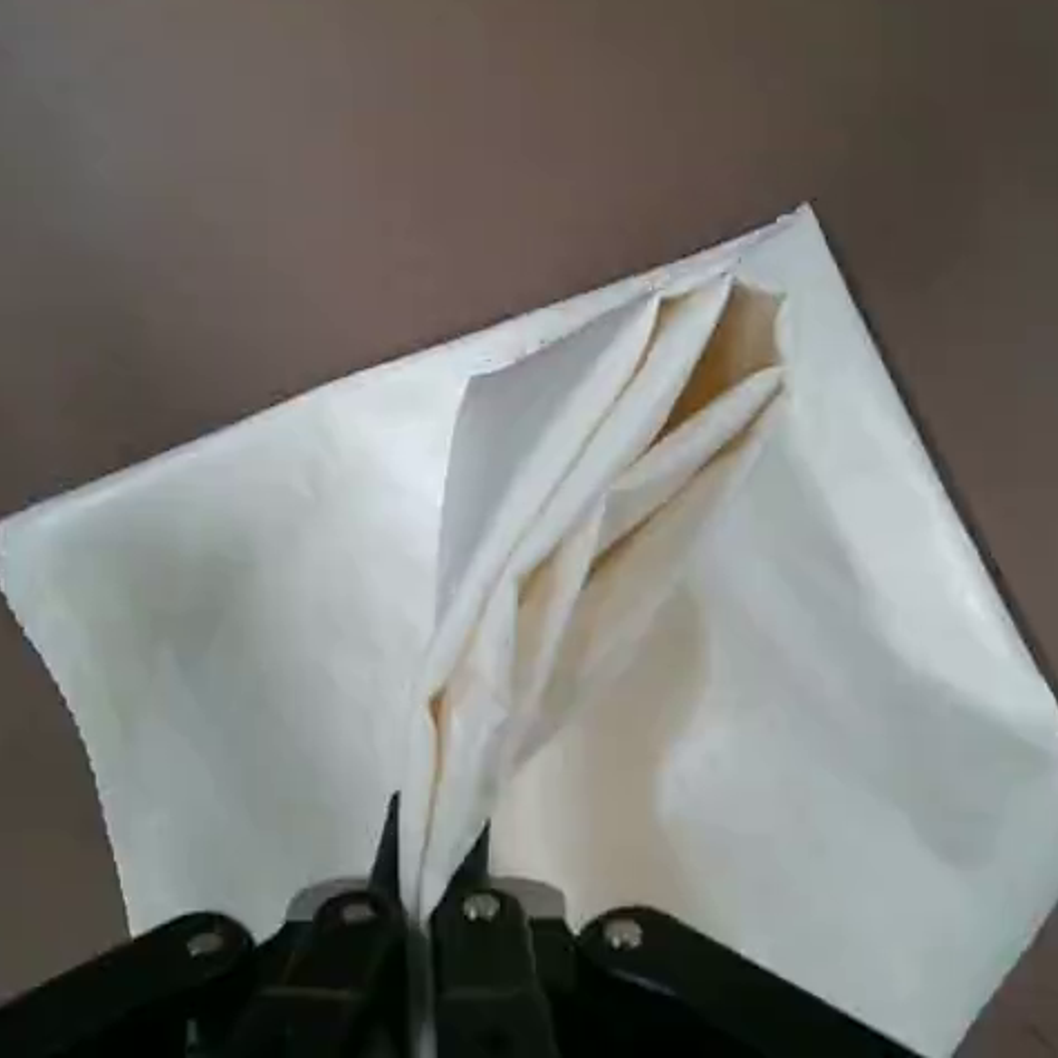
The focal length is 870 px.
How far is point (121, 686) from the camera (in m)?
0.373
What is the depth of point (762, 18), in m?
0.329
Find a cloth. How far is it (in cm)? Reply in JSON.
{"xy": [612, 572], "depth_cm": 13.6}
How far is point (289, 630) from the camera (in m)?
0.358
